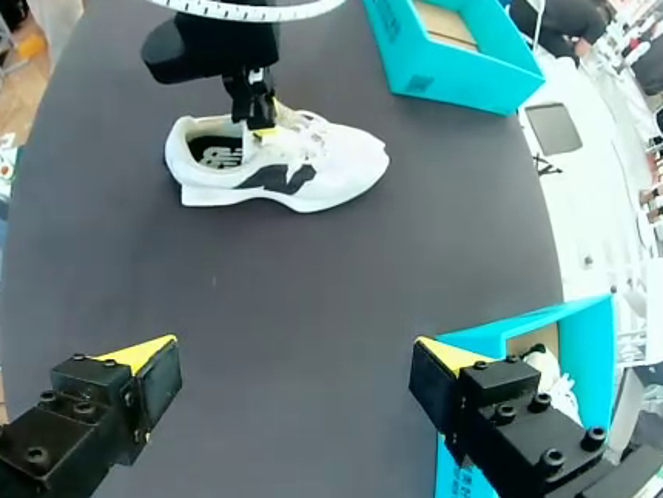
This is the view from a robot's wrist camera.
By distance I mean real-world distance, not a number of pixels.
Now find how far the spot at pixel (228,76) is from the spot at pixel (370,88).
A straight line from the spot at pixel (370,88) to the spot at pixel (228,76) would be 36.1 centimeters long.
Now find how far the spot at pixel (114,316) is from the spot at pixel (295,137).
A straight line from the spot at pixel (295,137) to the spot at pixel (114,316) would be 31.7 centimeters long.
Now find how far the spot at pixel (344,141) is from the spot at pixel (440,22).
A straight line from the spot at pixel (440,22) to the spot at pixel (344,141) would be 54.3 centimeters long.
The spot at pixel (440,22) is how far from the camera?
The spot at pixel (440,22) sits 62.3 centimeters from the camera.
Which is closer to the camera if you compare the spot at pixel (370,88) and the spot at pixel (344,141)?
Comparing the spot at pixel (370,88) with the spot at pixel (344,141), the nearer to the camera is the spot at pixel (344,141).
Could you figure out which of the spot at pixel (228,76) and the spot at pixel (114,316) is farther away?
Of the pair the spot at pixel (228,76) and the spot at pixel (114,316), the one farther out is the spot at pixel (114,316).
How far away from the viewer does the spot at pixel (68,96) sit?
Along the camera's viewing axis, the spot at pixel (68,96) is 37.3 centimeters out.
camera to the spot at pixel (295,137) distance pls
The spot at pixel (295,137) appears at a camera distance of 35.5 centimeters.
